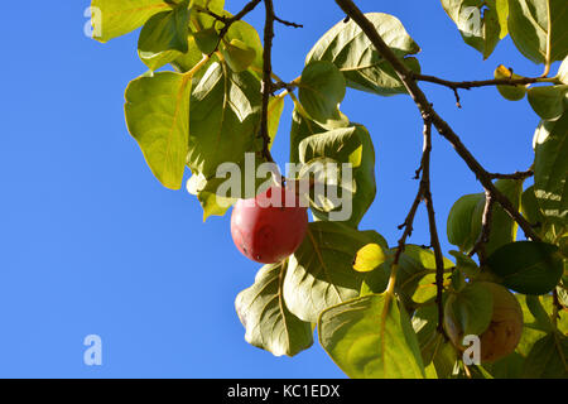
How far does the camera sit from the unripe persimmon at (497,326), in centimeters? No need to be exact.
82 centimeters

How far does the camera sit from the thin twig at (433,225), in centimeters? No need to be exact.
85 centimeters

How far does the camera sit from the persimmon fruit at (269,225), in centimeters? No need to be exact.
87 centimeters

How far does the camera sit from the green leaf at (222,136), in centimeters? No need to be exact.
92 centimeters

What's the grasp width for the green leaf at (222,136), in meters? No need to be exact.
0.06 meters

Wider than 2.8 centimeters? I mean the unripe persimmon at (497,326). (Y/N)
Y

